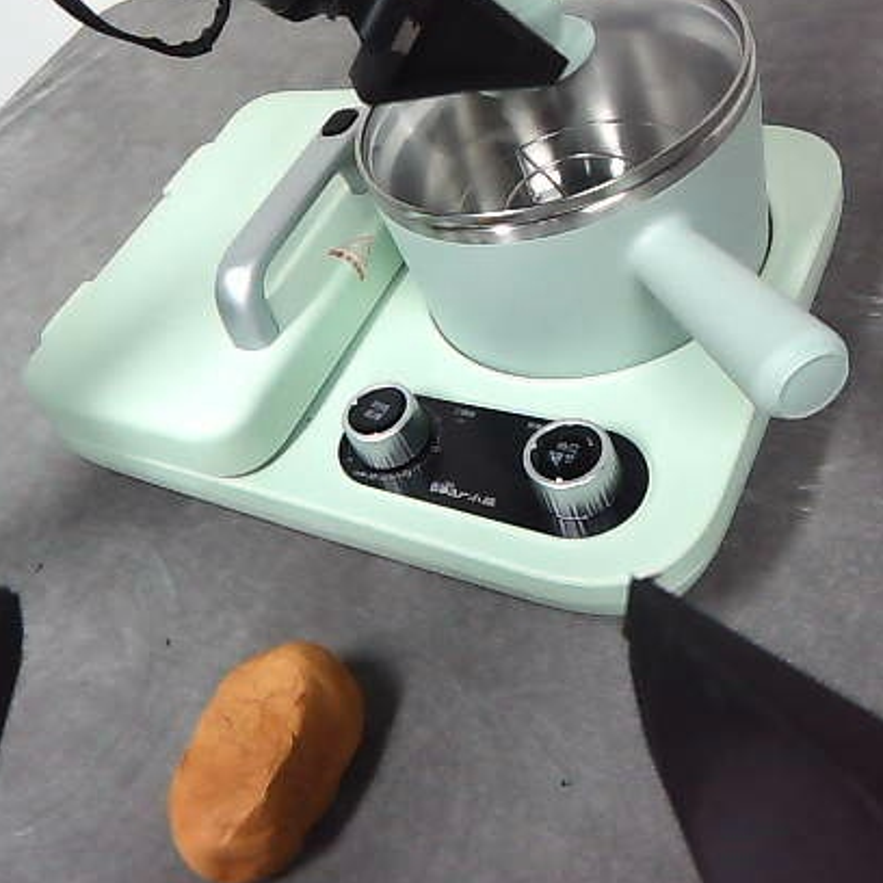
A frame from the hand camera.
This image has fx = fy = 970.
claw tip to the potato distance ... 26.5 cm
